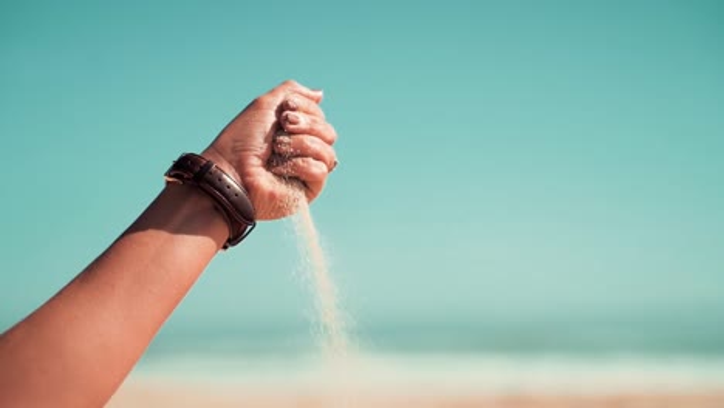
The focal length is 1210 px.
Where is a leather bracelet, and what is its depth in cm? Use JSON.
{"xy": [217, 192], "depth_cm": 73.8}
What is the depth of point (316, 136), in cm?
81.8
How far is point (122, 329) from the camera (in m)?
0.684
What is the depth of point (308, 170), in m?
0.809
